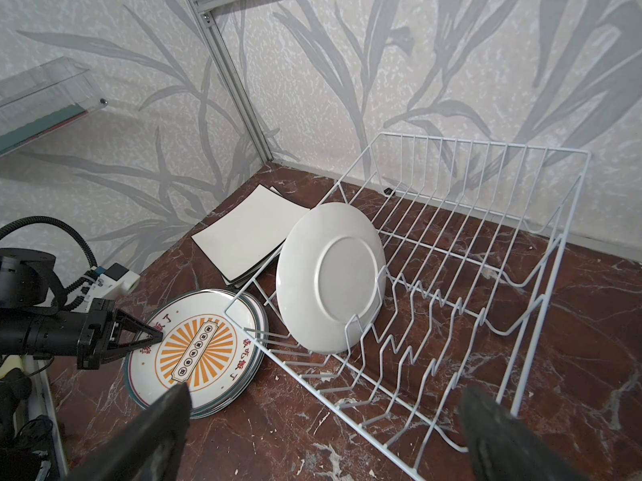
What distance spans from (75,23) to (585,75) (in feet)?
2.764

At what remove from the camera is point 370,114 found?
0.567 meters

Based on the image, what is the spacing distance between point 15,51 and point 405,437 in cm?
85.3

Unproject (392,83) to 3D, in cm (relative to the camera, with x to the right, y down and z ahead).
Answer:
(12.9, -26.6, 49.2)

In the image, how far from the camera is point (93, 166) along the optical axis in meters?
0.606

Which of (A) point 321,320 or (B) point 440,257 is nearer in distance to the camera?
(A) point 321,320

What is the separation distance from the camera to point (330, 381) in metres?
0.389

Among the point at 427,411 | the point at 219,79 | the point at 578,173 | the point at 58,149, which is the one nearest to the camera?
the point at 427,411

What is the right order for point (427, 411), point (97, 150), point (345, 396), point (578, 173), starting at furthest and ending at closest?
point (97, 150), point (578, 173), point (345, 396), point (427, 411)

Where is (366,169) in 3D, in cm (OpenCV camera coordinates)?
(11.2, -16.3, 67.0)

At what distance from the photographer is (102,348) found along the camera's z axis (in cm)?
38.1

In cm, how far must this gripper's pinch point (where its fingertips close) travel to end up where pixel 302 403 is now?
33.1

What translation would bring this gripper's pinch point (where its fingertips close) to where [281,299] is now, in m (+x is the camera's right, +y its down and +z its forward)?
(-0.046, 0.016, 0.231)

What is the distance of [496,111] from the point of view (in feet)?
1.364

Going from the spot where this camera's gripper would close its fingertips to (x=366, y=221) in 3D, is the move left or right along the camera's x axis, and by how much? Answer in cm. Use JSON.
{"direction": "right", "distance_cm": 7.0}

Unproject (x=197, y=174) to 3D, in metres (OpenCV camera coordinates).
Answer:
(-0.356, -0.175, 0.780)

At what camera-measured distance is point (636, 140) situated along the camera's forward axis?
338mm

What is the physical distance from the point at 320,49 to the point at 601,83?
43.7 cm

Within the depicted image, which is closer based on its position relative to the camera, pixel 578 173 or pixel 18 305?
pixel 18 305

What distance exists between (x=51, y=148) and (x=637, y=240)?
103.9 cm

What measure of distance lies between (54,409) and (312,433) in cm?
49.7

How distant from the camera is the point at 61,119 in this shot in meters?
0.467

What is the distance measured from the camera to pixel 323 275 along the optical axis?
341 millimetres

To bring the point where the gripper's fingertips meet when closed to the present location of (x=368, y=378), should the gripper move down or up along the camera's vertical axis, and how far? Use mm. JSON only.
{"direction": "down", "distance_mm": 125}

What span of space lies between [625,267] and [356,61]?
51.8 cm

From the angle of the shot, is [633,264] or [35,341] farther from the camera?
[633,264]

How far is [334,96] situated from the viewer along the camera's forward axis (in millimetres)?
594
